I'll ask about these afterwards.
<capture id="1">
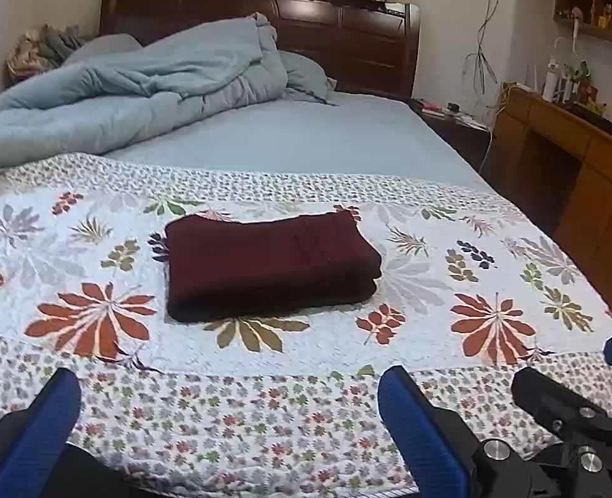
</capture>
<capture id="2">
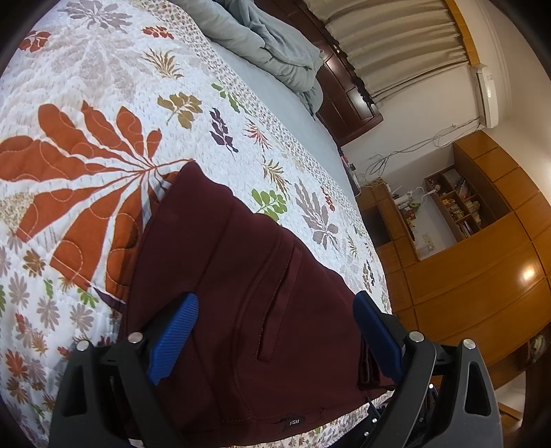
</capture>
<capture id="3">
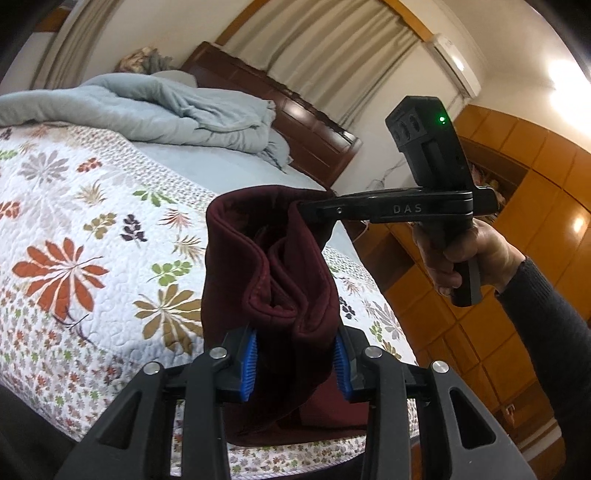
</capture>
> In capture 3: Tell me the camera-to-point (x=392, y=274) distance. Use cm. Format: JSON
{"result_cm": 222.5}
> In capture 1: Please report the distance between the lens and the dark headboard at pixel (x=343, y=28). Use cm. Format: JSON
{"result_cm": 191.8}
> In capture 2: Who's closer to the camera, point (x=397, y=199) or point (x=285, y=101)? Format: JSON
{"result": "point (x=285, y=101)"}
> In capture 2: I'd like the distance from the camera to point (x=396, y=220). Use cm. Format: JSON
{"result_cm": 195.6}
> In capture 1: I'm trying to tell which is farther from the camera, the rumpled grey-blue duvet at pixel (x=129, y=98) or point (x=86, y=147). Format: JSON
{"result": "rumpled grey-blue duvet at pixel (x=129, y=98)"}
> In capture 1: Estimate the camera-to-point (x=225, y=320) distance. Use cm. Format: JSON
{"result_cm": 50.5}
